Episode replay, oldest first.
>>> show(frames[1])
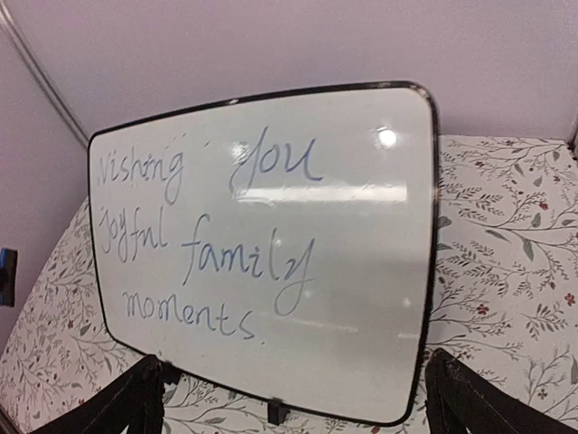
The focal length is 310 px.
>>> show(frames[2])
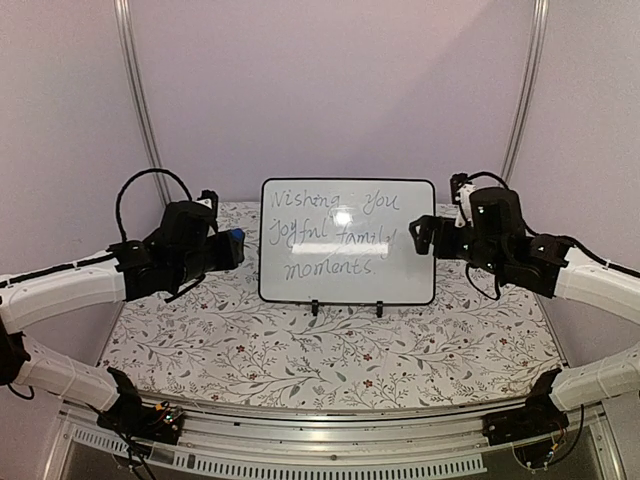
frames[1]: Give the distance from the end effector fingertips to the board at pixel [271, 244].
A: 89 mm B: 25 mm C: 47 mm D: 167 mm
D
